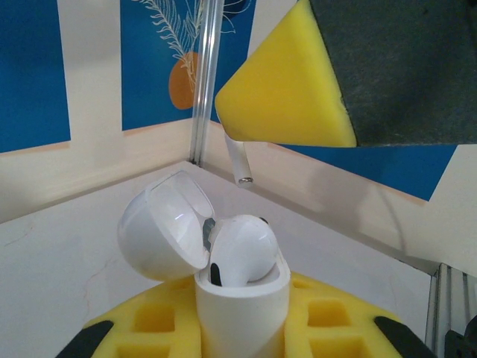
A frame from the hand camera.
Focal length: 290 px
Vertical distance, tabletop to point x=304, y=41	382 mm
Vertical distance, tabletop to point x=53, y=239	0 mm
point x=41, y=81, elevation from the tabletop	249 mm
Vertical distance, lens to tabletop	382 mm
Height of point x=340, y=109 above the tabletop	371 mm
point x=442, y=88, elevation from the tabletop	378 mm
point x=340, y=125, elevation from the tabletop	367 mm
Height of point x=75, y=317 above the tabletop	0 mm
